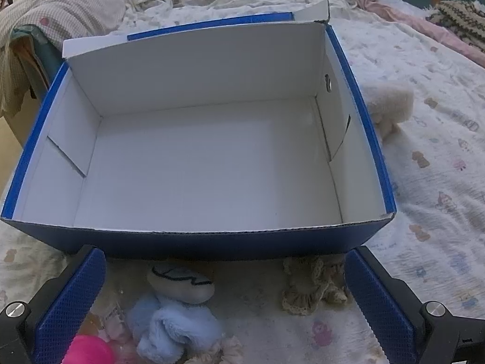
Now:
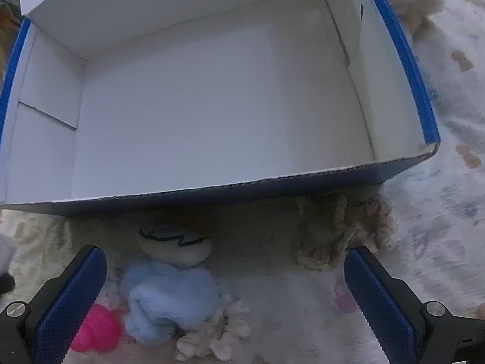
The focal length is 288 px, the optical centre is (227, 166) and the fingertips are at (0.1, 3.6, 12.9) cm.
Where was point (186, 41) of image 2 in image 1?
[197, 122]
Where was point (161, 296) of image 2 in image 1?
[183, 318]
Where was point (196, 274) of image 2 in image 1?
[202, 310]
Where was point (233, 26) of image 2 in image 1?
[239, 117]
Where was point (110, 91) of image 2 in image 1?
[124, 150]
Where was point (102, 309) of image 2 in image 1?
[98, 339]
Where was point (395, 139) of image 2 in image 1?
[362, 213]
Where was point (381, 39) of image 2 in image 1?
[360, 139]
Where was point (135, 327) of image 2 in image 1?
[151, 346]
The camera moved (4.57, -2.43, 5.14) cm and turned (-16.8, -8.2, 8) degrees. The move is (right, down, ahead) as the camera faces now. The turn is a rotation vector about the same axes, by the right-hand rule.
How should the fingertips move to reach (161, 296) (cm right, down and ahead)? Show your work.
Match in image 1: (183, 318)
Lens distortion: noticeable, but triangulation still works here
Corrected for the turn = (183, 318) rotated by (16.8, 8.2, -8) degrees = (241, 223)
Shift in x = 241 − 161 = 80 px
Pixels from centre = 241 − 227 = 14 px
Depth = (focal length × move right − pixels from centre × move ahead) ÷ shift = (288 × 4.57 − 14 × 5.14) ÷ 80 = (1316.16 − 71.96) ÷ 80 = 1244.2 ÷ 80 = 15.6 cm
Right of the camera ≈ -3.9 cm
Down from the camera ≈ 7.7 cm
From the fingertips = (right, down, depth) − fingertips = (-3.9, 7.7, 15.6) − (0.1, 3.6, 12.9) = (-4.0, 4.1, 2.7) cm
Between the fingers? no
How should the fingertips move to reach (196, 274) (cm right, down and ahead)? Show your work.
Match in image 1: (202, 310)
Lens distortion: noticeable, but triangulation still works here
Corrected for the turn = (202, 310) rotated by (16.8, 8.2, -8) degrees = (257, 215)
Shift in x = 257 − 196 = 61 px
Pixels from centre = 257 − 227 = 30 px
Depth = (focal length × move right − pixels from centre × move ahead) ÷ shift = (288 × 4.57 − 30 × 5.14) ÷ 61 = (1316.16 − 154.2) ÷ 61 = 1161.96 ÷ 61 = 19.0 cm
Right of the camera ≈ -2.2 cm
Down from the camera ≈ 7.5 cm
From the fingertips = (right, down, depth) − fingertips = (-2.2, 7.5, 19.0) − (0.1, 3.6, 12.9) = (-2.3, 3.9, 6.1) cm
Between the fingers? no
